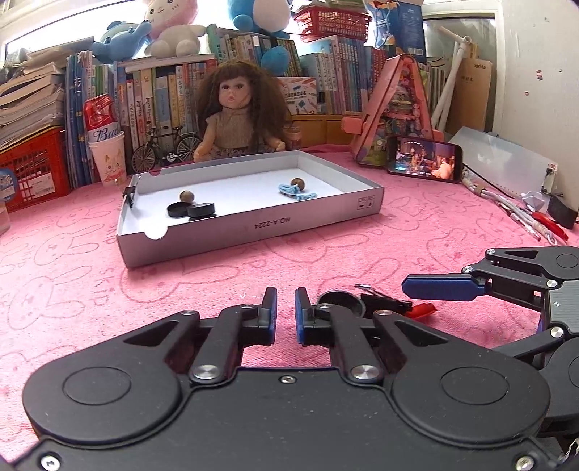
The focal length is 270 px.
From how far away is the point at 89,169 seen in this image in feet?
1.501

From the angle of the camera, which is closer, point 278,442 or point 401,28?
point 278,442

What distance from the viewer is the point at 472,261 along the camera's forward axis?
0.769 feet

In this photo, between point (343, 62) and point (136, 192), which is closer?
point (136, 192)

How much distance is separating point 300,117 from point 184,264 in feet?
1.679

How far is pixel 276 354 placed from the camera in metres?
0.152

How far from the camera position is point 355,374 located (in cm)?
5.9

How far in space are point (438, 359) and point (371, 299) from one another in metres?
0.103

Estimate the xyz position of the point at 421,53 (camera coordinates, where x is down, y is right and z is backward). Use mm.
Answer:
(-564, 431, -658)

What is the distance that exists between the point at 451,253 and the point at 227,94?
17.94 inches

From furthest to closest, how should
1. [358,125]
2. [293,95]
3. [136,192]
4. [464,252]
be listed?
1. [293,95]
2. [358,125]
3. [136,192]
4. [464,252]

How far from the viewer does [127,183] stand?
465mm

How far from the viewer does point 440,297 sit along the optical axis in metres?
0.159

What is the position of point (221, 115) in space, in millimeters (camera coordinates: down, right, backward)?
(-226, -133, -496)

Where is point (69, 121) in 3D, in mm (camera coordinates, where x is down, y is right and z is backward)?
(-225, -461, -396)

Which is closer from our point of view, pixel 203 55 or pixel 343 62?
pixel 203 55

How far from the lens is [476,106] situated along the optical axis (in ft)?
2.030

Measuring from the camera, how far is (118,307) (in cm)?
17.6

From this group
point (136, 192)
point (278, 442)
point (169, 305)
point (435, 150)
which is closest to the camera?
point (278, 442)

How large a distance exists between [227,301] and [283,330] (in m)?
0.049

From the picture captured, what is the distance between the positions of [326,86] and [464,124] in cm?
46.5

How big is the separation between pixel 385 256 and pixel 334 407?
217 mm

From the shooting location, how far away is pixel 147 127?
20.33 inches
